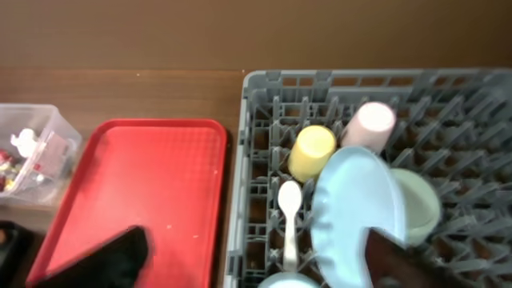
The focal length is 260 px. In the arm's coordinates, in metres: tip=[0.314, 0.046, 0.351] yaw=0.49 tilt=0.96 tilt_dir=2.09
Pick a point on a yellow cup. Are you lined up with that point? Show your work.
Yellow cup: at (312, 151)
Spot straight below the gripper: (265, 281)
Error right in the picture ≈ 0.073 m
Error up in the picture ≈ 0.165 m
Picture right, in the arm's axes = (cos(yaw), sin(yaw)) = (cos(0.49), sin(0.49)) = (0.882, 0.471)
Picture up, in the arm's axes = (-sin(yaw), cos(yaw)) = (-0.471, 0.882)
Move = error right × picture right + error up × picture up = 0.073 × (0.882, 0.471) + 0.165 × (-0.471, 0.882) = (-0.013, 0.180) m
New position = tip + move = (0.314, 0.046) + (-0.013, 0.180) = (0.301, 0.226) m
Length of the move = √((-0.013)² + 0.180²) = 0.180 m
Lined up (within 0.02 m)? 0.180 ≥ 0.02, so no
